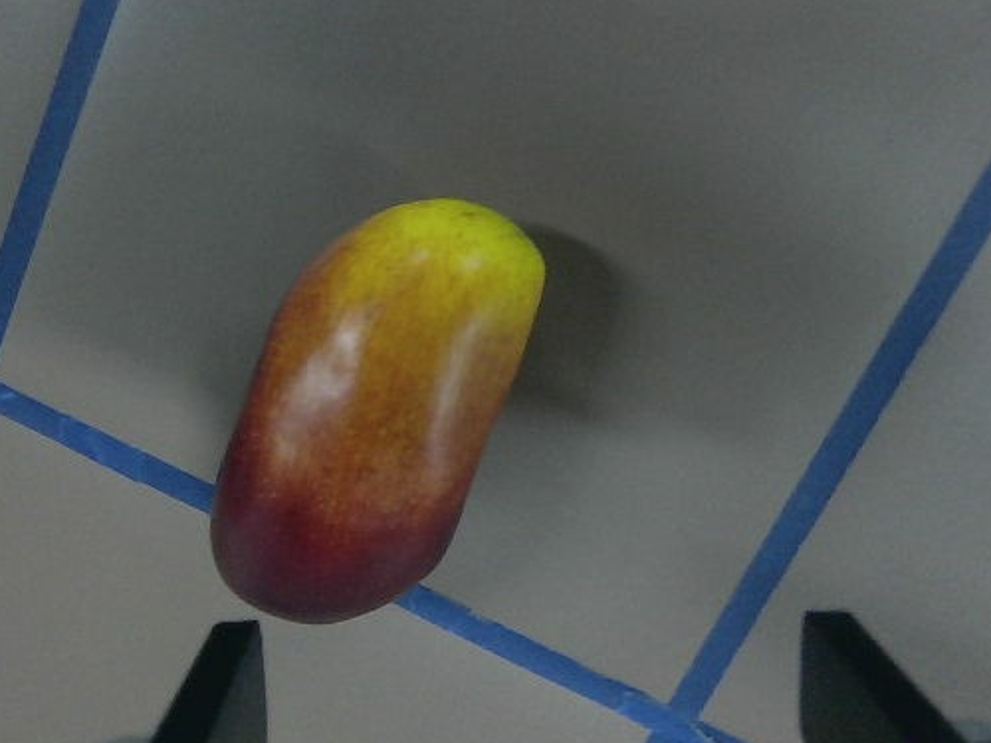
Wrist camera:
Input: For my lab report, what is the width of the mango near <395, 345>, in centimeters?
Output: 6 cm.
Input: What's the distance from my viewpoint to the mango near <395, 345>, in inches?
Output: 8 in.
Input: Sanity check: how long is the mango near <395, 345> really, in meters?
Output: 0.11 m.
